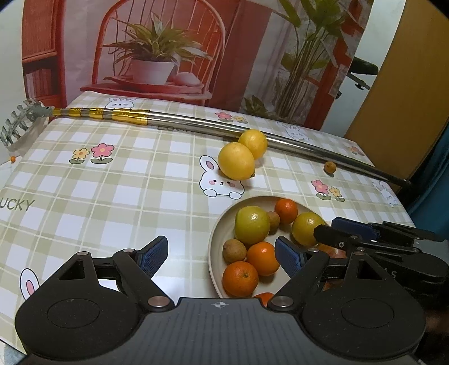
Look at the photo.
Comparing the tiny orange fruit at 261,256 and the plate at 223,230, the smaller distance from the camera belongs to the tiny orange fruit.
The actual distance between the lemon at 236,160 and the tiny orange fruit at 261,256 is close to 6.0 inches.
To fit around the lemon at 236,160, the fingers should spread 2.2 inches.
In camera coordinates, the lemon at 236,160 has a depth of 12.2 inches.
